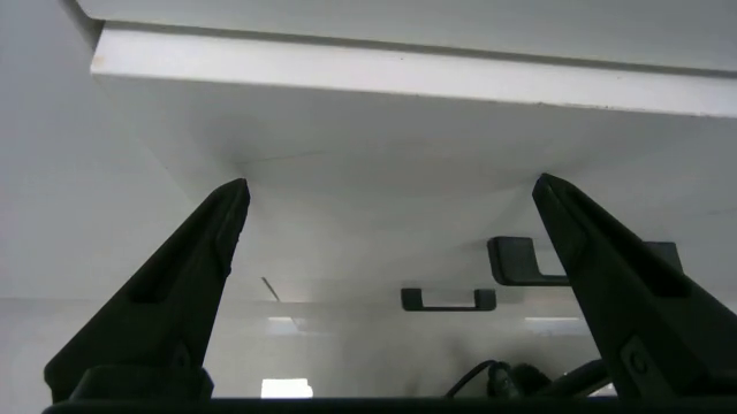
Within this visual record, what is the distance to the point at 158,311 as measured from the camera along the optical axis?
0.252 ft

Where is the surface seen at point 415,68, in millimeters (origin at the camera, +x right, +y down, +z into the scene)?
(12, -36, 93)

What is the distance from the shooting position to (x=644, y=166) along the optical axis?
12.1cm

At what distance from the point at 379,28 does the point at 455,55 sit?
0.021 metres

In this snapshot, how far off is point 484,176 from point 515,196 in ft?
0.073

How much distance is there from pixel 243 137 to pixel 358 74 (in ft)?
0.128

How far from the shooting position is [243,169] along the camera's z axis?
12.4 cm

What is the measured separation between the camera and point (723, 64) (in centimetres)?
9.8

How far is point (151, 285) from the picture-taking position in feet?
0.273

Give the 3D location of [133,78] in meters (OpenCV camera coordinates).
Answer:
(-0.055, -0.031, 0.088)

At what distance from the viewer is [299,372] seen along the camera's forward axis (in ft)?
1.655

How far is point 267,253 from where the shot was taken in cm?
21.2

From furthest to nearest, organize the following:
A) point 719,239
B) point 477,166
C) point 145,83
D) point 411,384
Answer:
point 411,384 > point 719,239 > point 477,166 > point 145,83

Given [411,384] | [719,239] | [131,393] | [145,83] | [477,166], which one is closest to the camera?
[131,393]

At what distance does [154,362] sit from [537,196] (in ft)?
0.384

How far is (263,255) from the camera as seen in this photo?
21.7 centimetres

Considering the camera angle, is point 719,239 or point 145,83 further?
point 719,239

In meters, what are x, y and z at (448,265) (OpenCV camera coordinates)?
(0.051, 0.033, 0.230)

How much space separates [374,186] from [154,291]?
0.077 meters

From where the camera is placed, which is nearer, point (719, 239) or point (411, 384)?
point (719, 239)

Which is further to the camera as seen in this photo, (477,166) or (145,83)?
(477,166)

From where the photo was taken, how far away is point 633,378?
3.25 inches
